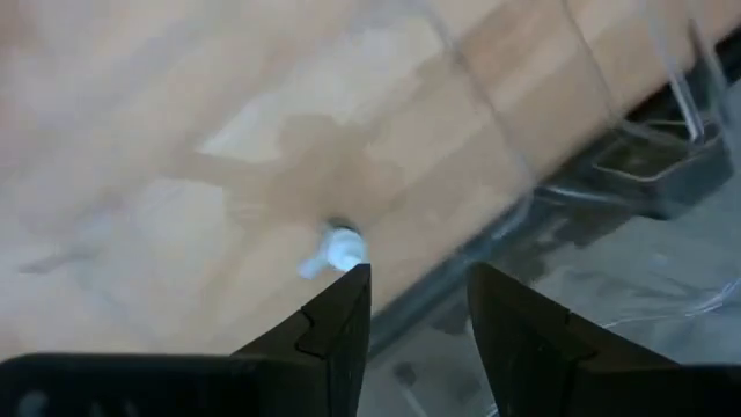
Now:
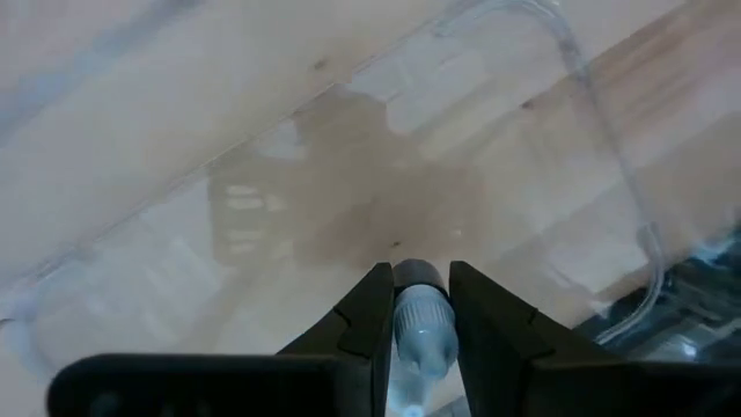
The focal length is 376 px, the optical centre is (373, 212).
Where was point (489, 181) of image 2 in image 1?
[401, 124]
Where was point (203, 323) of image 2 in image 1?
[210, 246]
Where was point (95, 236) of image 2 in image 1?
[126, 188]
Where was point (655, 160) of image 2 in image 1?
[515, 100]
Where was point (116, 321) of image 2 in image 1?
[146, 250]
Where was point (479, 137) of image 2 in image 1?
[390, 93]
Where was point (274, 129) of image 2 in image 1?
[247, 100]
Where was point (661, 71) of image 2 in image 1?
[509, 38]
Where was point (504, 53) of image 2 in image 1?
[399, 35]
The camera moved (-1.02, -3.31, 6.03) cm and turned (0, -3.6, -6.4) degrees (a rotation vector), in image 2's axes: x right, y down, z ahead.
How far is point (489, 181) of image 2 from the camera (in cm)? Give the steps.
In image 1: (401, 124)
Lens distortion: small
Without the rotation = (401, 124) rotated by (0, 3.6, 6.4) degrees = (435, 128)
Parallax in x = 435 - 489 = -54 px
Pixels from centre = 435 - 373 = 62 px
Depth = (focal length * move right - pixels from centre * move ahead) / parallax = (376 * (-1.02) - 62 * 6.03) / (-54) = (-383.52 - 373.86) / (-54) = -757.38 / (-54) = 14.0 cm
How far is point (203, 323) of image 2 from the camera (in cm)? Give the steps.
In image 1: (210, 246)
Lens distortion: small
Without the rotation = (210, 246) rotated by (0, 3.6, 6.4) degrees = (235, 229)
Parallax in y = 229 - 323 = -94 px
Pixels from centre = 229 - 212 = 17 px
Depth = (focal length * move down - pixels from centre * move ahead) / parallax = (376 * (-3.31) - 17 * 6.03) / (-94) = (-1244.56 - 102.51) / (-94) = -1347.07 / (-94) = 14.3 cm
